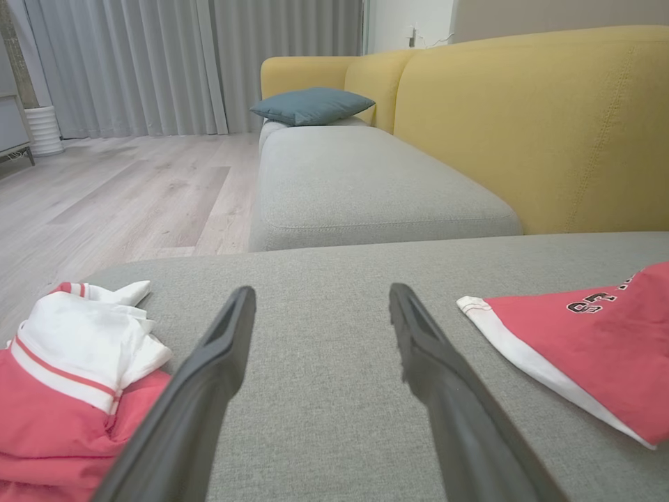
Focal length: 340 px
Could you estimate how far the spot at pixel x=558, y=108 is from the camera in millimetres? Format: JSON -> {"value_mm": 676}
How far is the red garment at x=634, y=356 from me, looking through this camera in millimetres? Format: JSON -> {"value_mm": 229}
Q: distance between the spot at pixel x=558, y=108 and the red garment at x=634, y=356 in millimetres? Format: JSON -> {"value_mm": 612}
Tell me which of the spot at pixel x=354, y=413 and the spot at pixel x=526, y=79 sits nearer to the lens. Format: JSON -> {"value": "spot at pixel x=354, y=413"}
